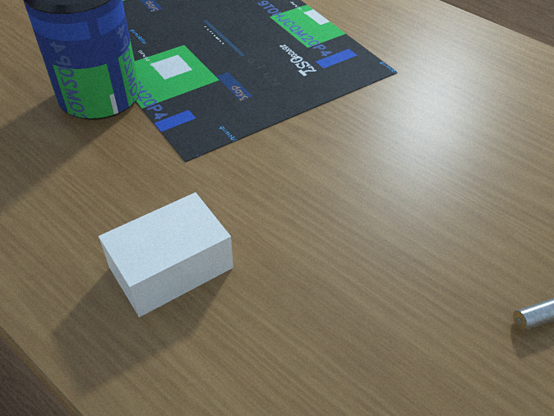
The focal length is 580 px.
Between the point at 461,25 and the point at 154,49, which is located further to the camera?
the point at 461,25

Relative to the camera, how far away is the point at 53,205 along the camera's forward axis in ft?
1.487

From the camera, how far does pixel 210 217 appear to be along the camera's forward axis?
1.310 feet

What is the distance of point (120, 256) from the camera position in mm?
377

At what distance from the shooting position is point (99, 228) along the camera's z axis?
0.438 meters

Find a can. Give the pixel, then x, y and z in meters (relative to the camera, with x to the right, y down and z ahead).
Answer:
(83, 39), at (-0.152, -0.132, 0.457)

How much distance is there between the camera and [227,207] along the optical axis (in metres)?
0.454

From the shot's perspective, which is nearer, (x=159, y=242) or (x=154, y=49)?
(x=159, y=242)

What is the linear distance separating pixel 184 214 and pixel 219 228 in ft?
0.090

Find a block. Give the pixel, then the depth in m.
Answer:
(168, 252), 0.379 m

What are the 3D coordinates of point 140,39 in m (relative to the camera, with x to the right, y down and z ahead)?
(-0.143, -0.175, 0.607)

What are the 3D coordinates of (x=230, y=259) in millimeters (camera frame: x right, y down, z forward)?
(-33, 36, 406)

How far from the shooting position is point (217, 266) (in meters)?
0.403

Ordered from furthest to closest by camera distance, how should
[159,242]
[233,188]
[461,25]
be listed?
1. [461,25]
2. [233,188]
3. [159,242]

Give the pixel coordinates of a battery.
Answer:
[550,310]

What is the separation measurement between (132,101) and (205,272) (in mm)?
207

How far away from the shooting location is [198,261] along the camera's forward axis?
0.385 m

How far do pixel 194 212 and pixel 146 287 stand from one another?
6.2 centimetres

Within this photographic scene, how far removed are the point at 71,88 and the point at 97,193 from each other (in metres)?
0.099

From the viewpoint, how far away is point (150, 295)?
37.9cm
